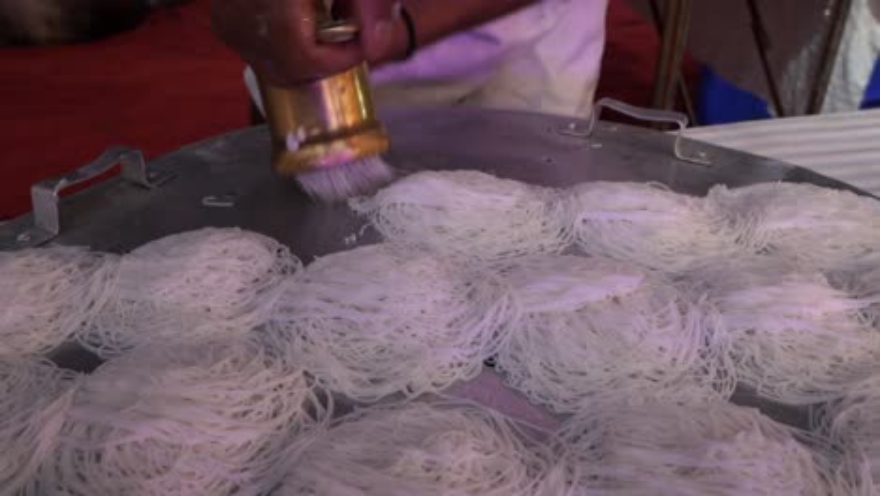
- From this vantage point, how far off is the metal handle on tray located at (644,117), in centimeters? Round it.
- around 83 cm
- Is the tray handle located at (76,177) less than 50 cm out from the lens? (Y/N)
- N
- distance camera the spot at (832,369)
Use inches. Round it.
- around 28 in
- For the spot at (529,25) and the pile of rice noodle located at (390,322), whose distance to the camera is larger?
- the spot at (529,25)
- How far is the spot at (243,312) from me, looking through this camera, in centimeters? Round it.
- around 74 cm
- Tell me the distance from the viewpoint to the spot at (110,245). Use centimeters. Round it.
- around 78 cm
